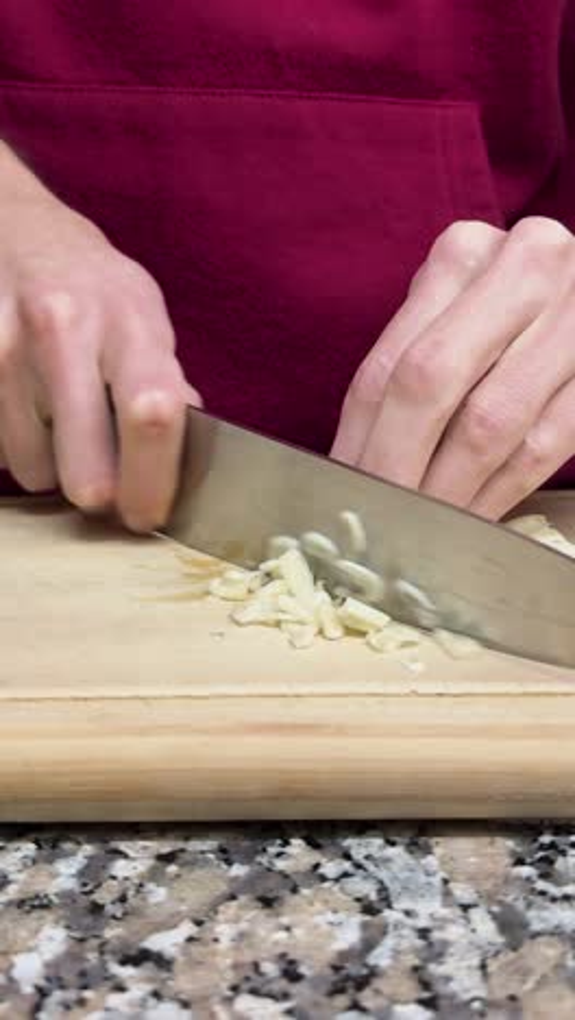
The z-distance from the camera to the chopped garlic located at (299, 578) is 74.9 cm.
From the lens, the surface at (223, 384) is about 87.7 cm away.
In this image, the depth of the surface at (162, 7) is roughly 84.6 cm.
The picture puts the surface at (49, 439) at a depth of 79.7 cm.
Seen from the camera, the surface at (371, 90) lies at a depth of 86.2 cm.
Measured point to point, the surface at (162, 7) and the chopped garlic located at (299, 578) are 22.2 cm apart.
